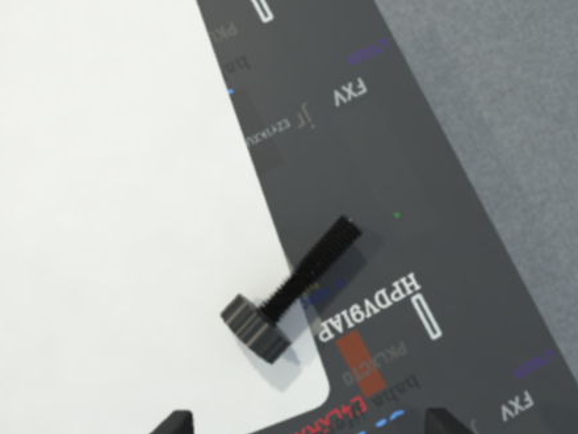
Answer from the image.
Depth-wise, which is further back, the point at (231,157) or the point at (438,101)? the point at (438,101)
i need the depth for the point at (34,421)
(Unit: cm) approximately 29.2 centimeters
What's the distance from my viewpoint to the bolt @ (294,286) in cm? approximately 28.5 centimeters
I'd like the distance from the camera to the point at (401,163). (Unit: cm) approximately 33.1 centimeters
